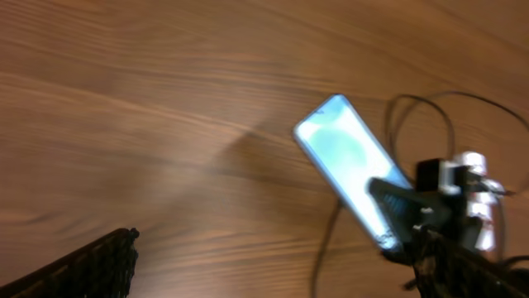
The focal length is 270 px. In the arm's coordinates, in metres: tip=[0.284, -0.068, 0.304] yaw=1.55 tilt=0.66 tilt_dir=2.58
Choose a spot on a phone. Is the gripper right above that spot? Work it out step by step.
Phone: at (345, 152)
Spot straight below the gripper: (182, 192)
Error right in the image ~ 0.144 m
Error up in the image ~ 0.049 m
Image right, in the arm's axes = (cos(yaw), sin(yaw)) = (cos(1.55), sin(1.55)) = (0.021, 1.000)
Image up, in the arm's axes = (-sin(yaw), cos(yaw)) = (-1.000, 0.021)
Move = error right * image right + error up * image up = 0.144 * (0.021, 1.000) + 0.049 * (-1.000, 0.021) = (-0.046, 0.145) m
New position = tip + move = (0.284, -0.068) + (-0.046, 0.145) = (0.238, 0.077) m
Length of the move = sqrt((-0.046)**2 + 0.145**2) = 0.152 m
Lined up (within 0.02 m)? 0.152 >= 0.02, so no
